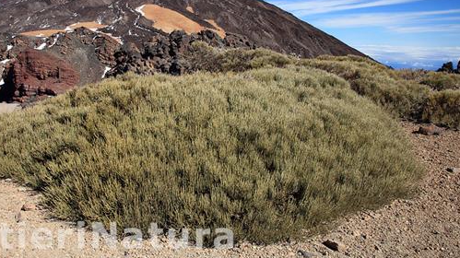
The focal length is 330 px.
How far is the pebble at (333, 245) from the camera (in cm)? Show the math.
Edge pixels: (322, 242), (346, 249)
Actual size ~ 24.6 cm
Apparent size = sqrt((346 - 322)**2 + (249 - 242)**2) = 25 px
Depth = focal length * actual size / apparent size = 330 * 24.6 / 25 = 324.7 cm
